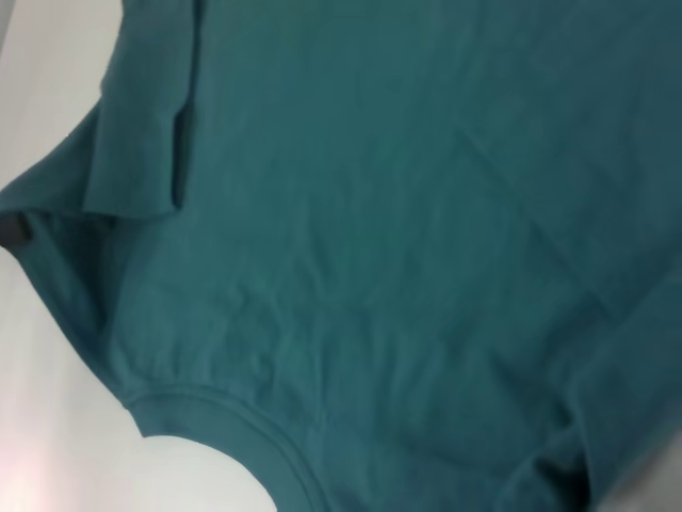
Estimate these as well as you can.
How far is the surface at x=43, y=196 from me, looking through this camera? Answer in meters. Roughly 0.445 meters.
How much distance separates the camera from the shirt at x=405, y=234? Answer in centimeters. Roughly 27.9 centimeters.
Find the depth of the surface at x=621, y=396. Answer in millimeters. Roughly 203 millimeters.
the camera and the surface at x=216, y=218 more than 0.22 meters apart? Yes.
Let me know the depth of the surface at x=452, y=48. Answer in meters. Roughly 0.280 meters.
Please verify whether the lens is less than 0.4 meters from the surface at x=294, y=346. Yes.
